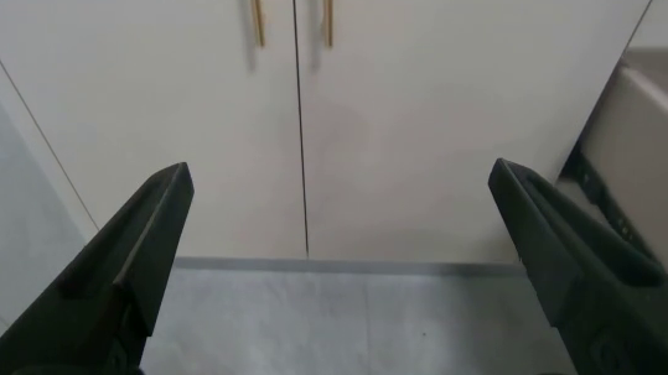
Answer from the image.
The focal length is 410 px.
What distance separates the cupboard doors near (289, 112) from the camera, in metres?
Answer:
0.577 metres
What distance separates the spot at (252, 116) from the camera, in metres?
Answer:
0.583 metres
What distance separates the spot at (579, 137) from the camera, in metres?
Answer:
0.625 metres
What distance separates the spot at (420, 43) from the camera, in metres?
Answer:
0.512 metres
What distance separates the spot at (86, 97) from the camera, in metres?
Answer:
0.556 metres
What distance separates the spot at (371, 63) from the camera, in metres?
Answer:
0.529 metres
